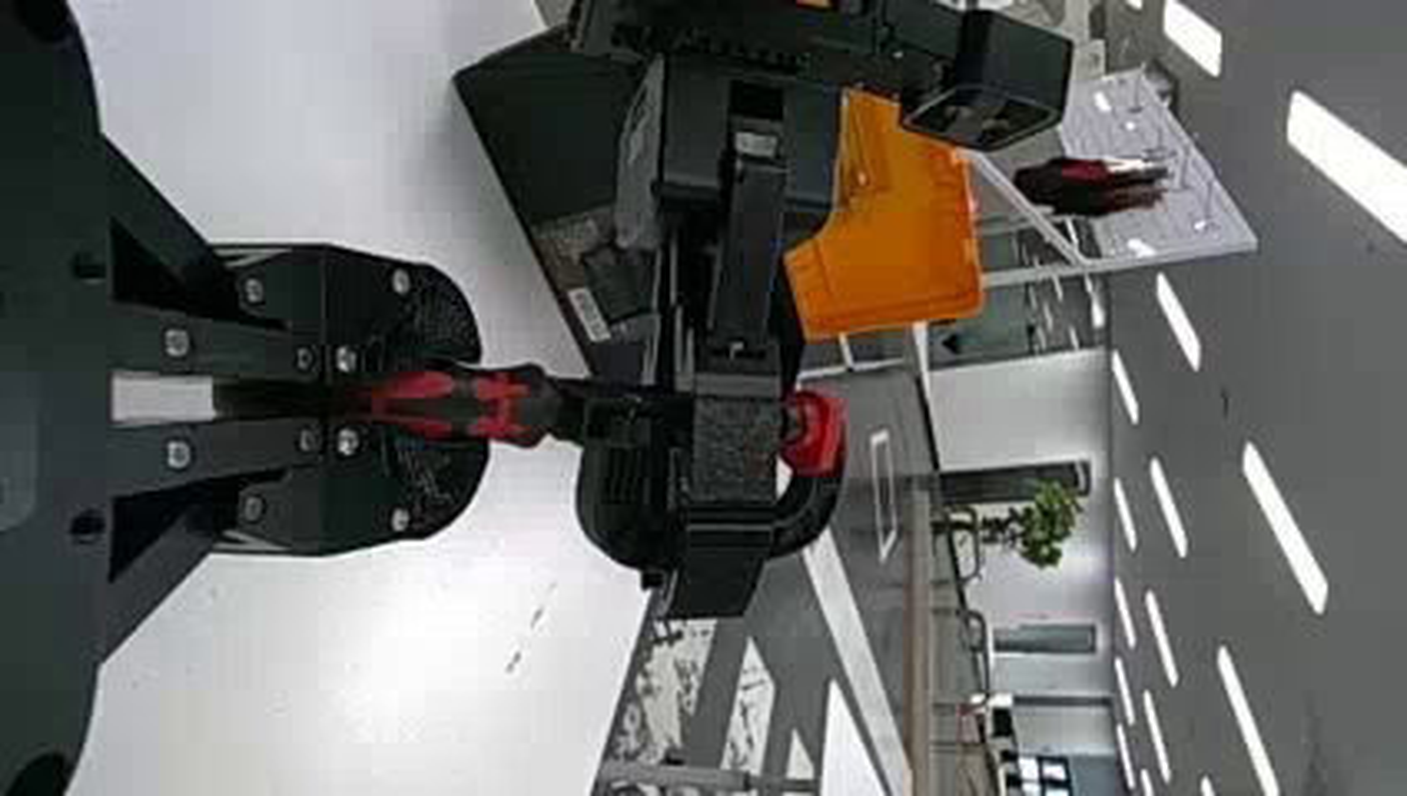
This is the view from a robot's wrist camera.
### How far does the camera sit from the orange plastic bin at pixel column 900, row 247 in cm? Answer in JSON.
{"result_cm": 70.5}

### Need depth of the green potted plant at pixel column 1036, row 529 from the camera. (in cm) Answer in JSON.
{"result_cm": 782.8}

